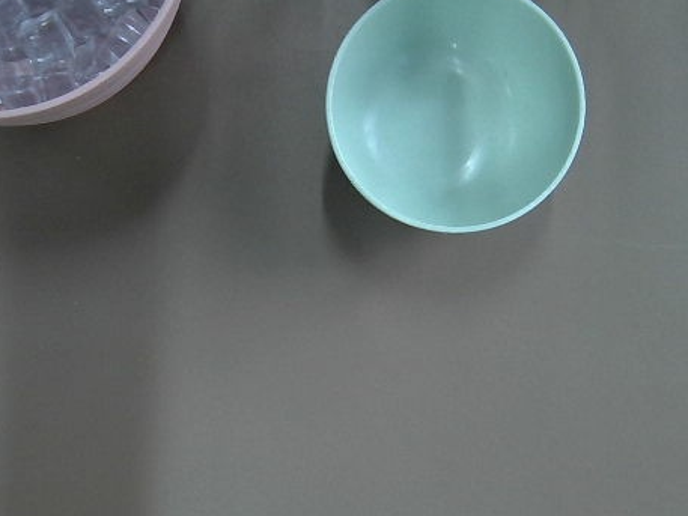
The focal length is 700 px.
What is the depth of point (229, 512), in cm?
41.8
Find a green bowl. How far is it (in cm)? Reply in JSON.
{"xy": [456, 94], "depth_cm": 41.5}
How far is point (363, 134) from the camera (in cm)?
40.8
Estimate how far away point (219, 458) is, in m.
0.419
